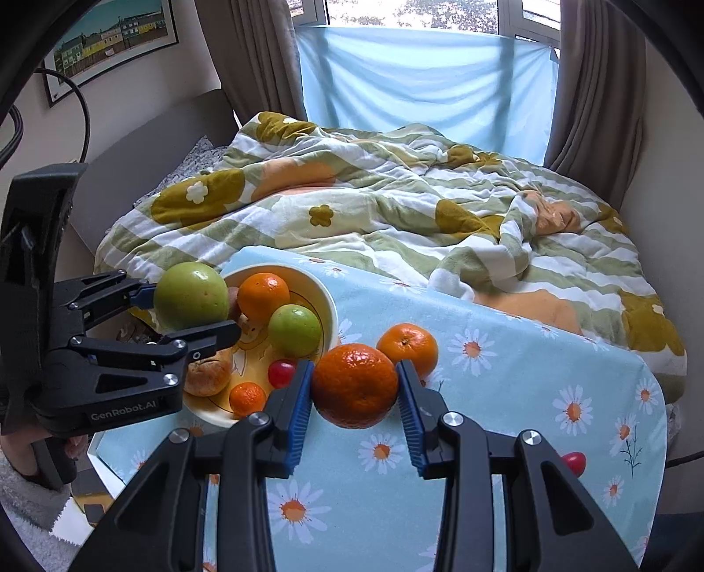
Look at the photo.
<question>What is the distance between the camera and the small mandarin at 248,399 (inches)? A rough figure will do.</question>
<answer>Estimated at 9 in.</answer>
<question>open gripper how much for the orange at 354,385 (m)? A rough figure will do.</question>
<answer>I'd estimate 0.03 m.</answer>
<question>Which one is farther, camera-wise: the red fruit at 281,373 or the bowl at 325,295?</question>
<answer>Looks like the bowl.</answer>
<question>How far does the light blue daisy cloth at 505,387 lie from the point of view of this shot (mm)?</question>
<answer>Looks like 236 mm.</answer>
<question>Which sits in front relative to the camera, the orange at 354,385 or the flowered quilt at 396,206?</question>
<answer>The closer one is the orange.</answer>
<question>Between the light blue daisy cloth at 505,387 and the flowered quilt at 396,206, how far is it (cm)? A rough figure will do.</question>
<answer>approx 55 cm</answer>
